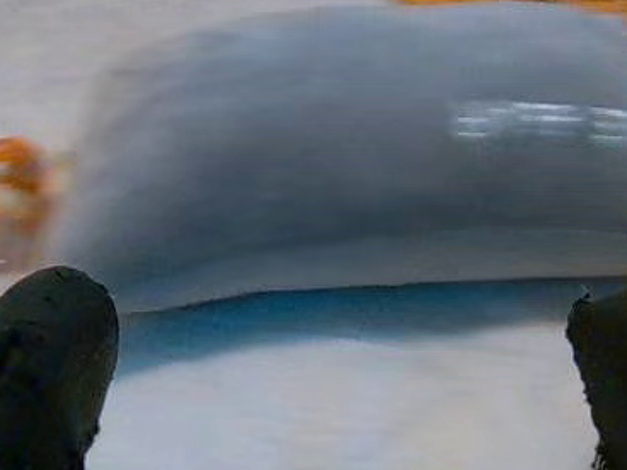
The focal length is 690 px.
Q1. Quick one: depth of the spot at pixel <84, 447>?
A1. Roughly 83 millimeters.

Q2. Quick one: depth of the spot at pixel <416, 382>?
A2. Roughly 369 millimeters.

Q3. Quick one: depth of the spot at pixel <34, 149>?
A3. Roughly 509 millimeters.

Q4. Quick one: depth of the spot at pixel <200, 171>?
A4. Roughly 333 millimeters.

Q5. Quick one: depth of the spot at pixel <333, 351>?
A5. Roughly 389 millimeters.

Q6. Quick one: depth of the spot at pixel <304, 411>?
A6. Roughly 358 millimeters.

